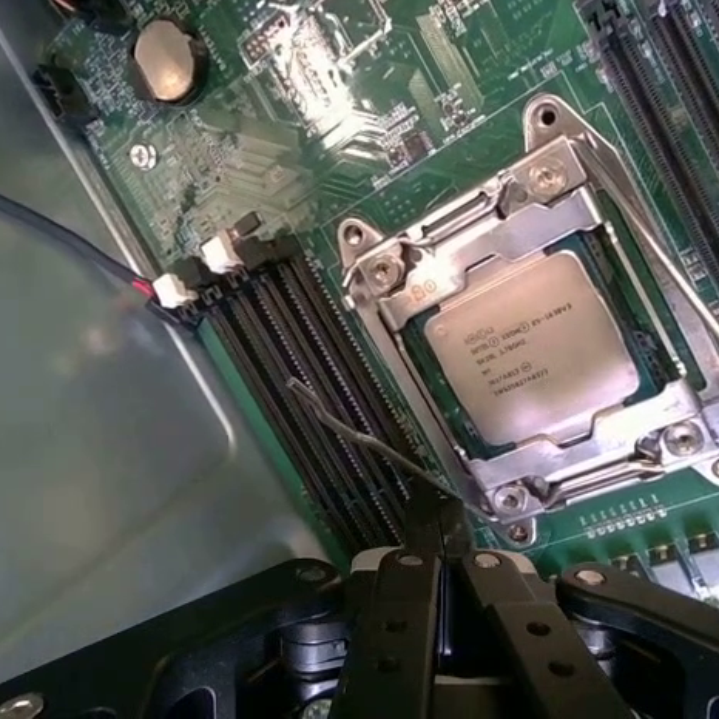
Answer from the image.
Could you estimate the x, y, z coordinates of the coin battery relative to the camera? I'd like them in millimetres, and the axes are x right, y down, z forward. (-60, -81, 164)
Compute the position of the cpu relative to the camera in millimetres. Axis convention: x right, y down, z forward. (38, 0, 148)
